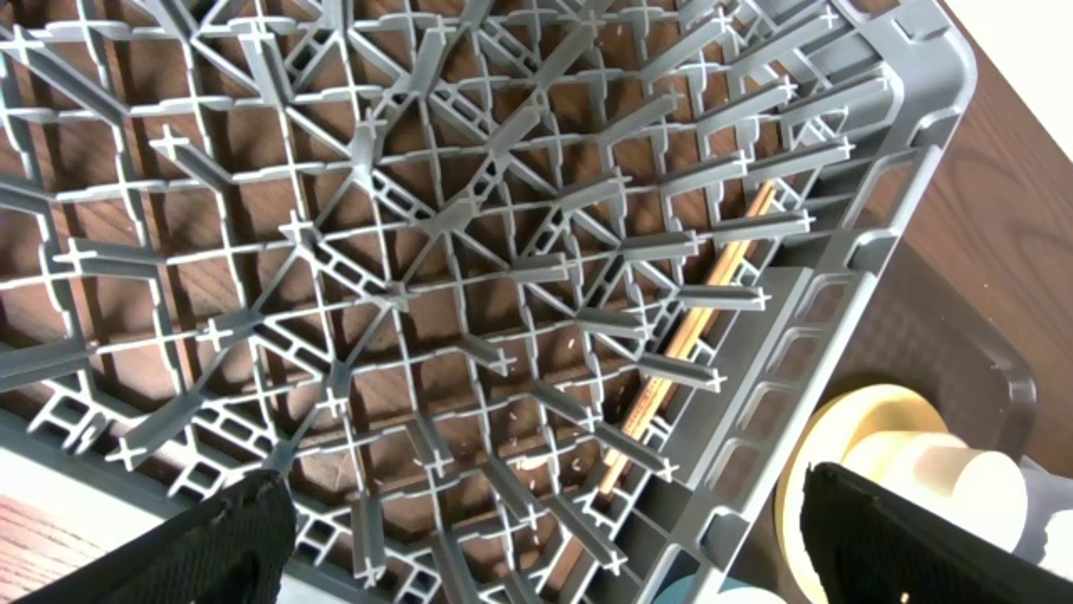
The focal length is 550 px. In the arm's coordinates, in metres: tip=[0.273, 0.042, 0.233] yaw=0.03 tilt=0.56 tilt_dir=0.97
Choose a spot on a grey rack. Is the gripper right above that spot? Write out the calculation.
Grey rack: at (840, 76)
Going straight down, the gripper lands at: (396, 358)
Error right in the picture ≈ 0.304 m
Error up in the picture ≈ 0.197 m
Picture right, in the arm's axes = (cos(yaw), sin(yaw)) = (cos(0.03), sin(0.03)) = (1.000, 0.030)
Picture up, in the arm's axes = (-sin(yaw), cos(yaw)) = (-0.030, 1.000)
Move = error right · picture right + error up · picture up = 0.304 · (1.000, 0.030) + 0.197 · (-0.030, 1.000) = (0.298, 0.206) m
Goal = tip + move = (0.273, 0.042) + (0.298, 0.206) = (0.571, 0.248) m
Distance to move = √(0.298² + 0.206²) = 0.362 m
Lined up (within 0.02 m)? 0.362 ≥ 0.02, so no
